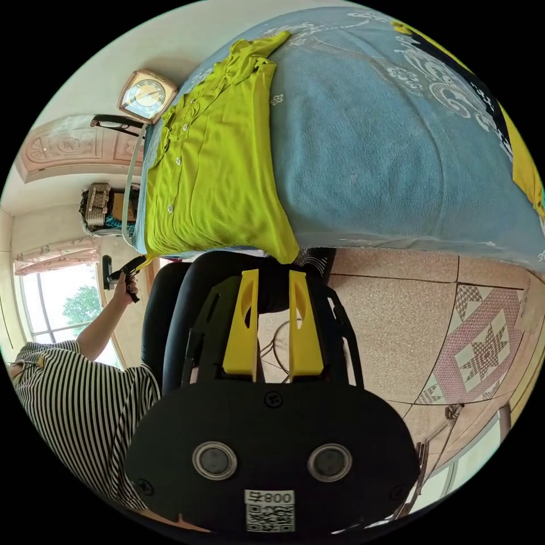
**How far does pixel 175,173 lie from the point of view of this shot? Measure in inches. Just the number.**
11

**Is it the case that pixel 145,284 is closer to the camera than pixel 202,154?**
No.

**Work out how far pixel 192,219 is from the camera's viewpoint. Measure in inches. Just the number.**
9

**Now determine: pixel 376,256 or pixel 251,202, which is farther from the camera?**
pixel 376,256

